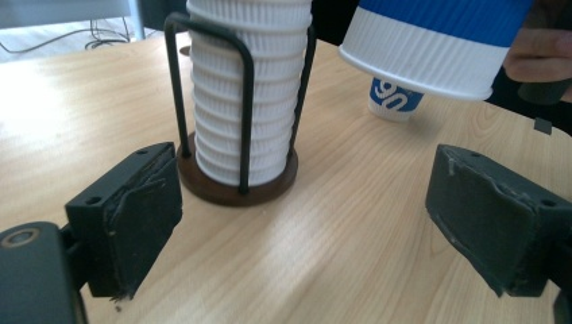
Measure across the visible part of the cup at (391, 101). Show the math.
Physical size ≈ 5.8 cm
Edge pixels: (370, 94), (414, 110)
Apparent size = √((414 - 370)² + (110 - 94)²) = 47 px
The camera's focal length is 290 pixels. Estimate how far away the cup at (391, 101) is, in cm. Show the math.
Depth = focal length · physical size / apparent size = 290 · 5.8 / 47 = 35.8 cm
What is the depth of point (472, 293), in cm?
20.1
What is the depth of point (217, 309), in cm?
17.0
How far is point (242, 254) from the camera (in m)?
0.200
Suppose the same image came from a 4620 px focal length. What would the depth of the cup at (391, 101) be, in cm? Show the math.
Depth = focal length · physical size / apparent size = 4620 · 5.8 / 47 = 570.1 cm
